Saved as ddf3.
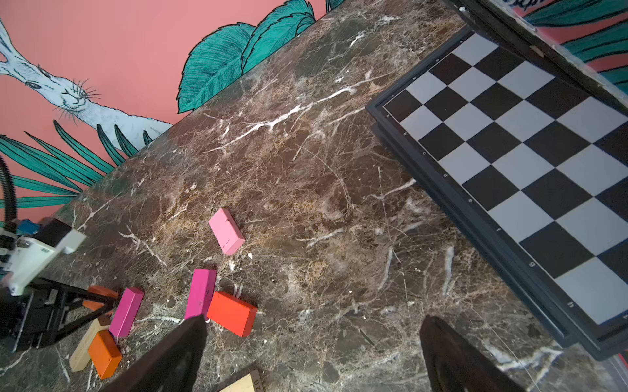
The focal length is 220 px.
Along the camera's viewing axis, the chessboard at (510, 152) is 17.9 cm out.
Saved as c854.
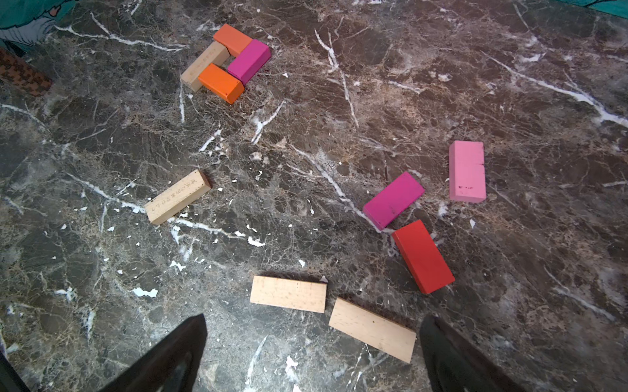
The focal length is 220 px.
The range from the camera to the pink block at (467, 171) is 23.0 cm.
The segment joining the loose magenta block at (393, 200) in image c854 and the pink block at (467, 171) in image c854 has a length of 8.2 cm.
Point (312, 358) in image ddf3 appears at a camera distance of 22.7 cm.
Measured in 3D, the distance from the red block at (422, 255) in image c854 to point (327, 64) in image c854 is 26.3 cm.
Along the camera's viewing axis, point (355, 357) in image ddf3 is 21.3 cm out.
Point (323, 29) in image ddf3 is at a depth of 37.3 cm.
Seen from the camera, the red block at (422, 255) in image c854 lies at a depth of 21.3 cm.
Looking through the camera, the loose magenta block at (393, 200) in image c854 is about 23.1 cm away.
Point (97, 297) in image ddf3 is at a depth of 32.8 cm.
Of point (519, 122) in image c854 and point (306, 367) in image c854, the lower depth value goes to point (306, 367) in image c854.
